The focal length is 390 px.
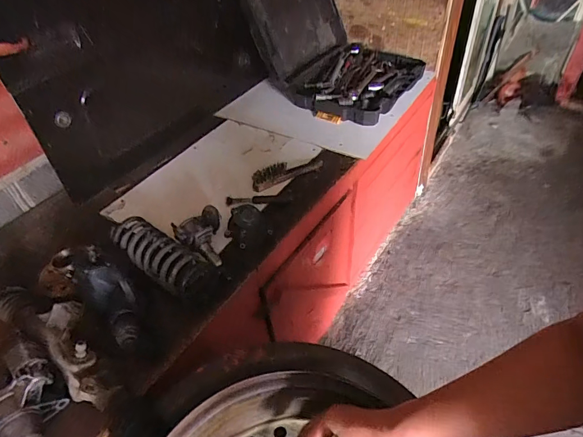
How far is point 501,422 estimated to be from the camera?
1.268ft

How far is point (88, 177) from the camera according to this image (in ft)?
3.247

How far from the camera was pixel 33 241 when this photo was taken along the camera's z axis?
918 mm

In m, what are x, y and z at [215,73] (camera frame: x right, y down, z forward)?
(-0.266, -0.508, 1.348)

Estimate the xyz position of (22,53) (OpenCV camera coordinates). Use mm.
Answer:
(-536, -329, 769)

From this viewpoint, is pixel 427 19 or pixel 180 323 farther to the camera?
pixel 427 19

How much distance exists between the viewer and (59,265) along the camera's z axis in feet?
2.653

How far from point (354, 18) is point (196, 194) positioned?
1.046 metres

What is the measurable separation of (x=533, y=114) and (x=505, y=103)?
171 millimetres

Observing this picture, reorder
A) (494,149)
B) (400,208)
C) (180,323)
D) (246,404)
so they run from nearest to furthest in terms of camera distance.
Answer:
(246,404) → (180,323) → (400,208) → (494,149)

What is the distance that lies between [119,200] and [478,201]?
1.605 metres

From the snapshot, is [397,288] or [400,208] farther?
[400,208]

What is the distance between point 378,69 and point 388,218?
0.769 metres

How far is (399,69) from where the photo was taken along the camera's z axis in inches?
53.06

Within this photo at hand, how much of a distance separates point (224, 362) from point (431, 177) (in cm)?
158.7

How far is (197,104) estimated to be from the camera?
4.110 ft

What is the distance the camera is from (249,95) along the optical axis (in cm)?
128.8

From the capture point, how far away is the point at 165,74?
3.899 ft

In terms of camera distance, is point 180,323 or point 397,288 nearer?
point 180,323

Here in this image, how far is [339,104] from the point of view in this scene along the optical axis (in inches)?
47.41

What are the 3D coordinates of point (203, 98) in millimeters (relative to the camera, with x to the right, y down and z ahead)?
(-290, -393, 1263)

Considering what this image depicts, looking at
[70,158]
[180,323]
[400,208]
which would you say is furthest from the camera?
[400,208]

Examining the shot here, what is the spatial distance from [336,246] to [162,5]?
2.898ft
